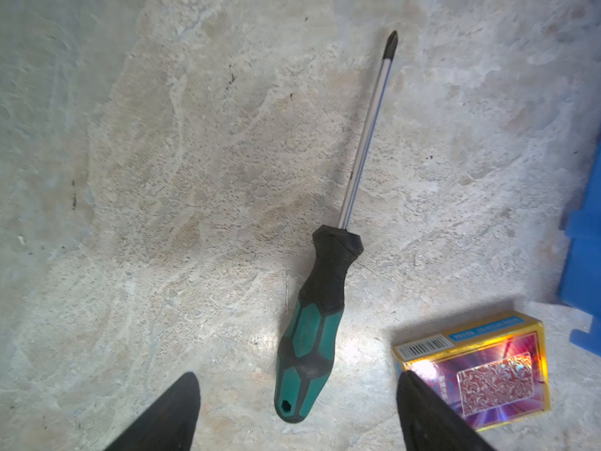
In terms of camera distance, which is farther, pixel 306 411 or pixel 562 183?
pixel 562 183

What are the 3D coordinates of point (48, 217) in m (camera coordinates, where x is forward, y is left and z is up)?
(0.143, 0.142, 0.004)

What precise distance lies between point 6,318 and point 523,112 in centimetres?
32.7

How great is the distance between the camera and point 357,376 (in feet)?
0.541

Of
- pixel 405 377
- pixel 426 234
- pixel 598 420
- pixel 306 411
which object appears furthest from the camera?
pixel 598 420

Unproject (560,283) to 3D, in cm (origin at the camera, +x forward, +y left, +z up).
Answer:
(16.5, -17.2, -3.6)

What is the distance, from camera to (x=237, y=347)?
6.23 inches

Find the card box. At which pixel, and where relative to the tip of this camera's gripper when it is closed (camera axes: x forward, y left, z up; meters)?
(496, 374), offset (0.057, -0.120, -0.031)

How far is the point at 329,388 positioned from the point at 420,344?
0.065 metres

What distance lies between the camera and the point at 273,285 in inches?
6.11

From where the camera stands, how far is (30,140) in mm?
138

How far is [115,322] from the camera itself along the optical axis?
0.152 meters

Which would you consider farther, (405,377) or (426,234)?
(426,234)

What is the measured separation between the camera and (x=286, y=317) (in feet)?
0.518

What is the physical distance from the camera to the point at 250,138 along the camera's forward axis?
144 millimetres

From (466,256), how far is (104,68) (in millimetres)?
231

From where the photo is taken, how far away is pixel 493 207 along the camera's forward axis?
0.515 ft

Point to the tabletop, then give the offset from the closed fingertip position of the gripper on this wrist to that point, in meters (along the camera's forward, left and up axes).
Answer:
[265,339], offset (0.066, 0.022, -0.014)

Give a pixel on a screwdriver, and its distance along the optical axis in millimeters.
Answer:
(312, 342), 132 millimeters

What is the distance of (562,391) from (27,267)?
357 mm
